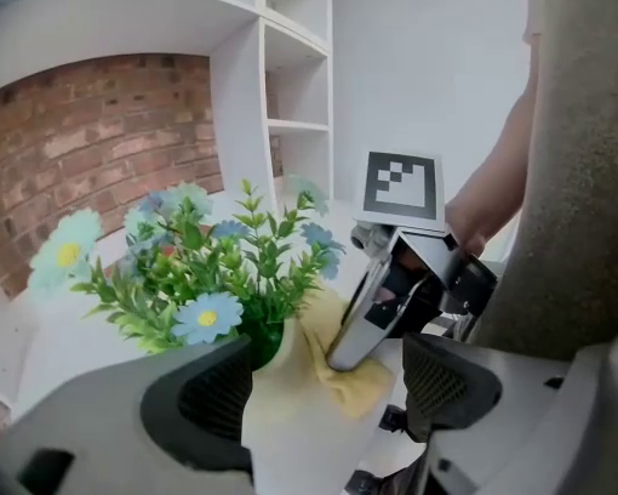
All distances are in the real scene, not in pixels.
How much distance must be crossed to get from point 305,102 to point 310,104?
0.077 ft

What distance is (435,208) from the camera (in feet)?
0.346

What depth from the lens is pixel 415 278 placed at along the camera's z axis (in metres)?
0.124

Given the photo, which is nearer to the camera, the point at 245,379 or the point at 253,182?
the point at 245,379

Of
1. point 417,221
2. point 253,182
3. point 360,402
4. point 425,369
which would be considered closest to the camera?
point 425,369

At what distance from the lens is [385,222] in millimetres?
113

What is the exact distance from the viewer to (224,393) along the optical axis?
5.8 cm

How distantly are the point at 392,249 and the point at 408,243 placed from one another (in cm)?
1.6

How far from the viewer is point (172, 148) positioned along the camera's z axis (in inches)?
18.21

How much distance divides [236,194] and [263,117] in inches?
9.81

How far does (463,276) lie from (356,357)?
108 mm

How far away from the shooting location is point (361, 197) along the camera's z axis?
121 millimetres

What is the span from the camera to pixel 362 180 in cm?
12.4

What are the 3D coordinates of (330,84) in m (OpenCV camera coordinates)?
(0.054, -0.528, 0.472)

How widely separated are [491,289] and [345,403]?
0.527 ft

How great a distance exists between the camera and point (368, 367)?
0.480 feet

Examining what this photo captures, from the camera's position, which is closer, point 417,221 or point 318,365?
point 417,221

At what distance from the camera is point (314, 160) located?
63.2 centimetres

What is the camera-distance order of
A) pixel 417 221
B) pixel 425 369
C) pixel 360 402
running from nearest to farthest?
pixel 425 369
pixel 417 221
pixel 360 402

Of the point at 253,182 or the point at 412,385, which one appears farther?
the point at 253,182

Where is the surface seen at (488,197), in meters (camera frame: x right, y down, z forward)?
(0.151, -0.044, 0.109)

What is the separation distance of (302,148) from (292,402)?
71.2 cm

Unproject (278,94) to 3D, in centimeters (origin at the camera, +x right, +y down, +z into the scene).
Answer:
(-13.3, -58.4, 58.2)
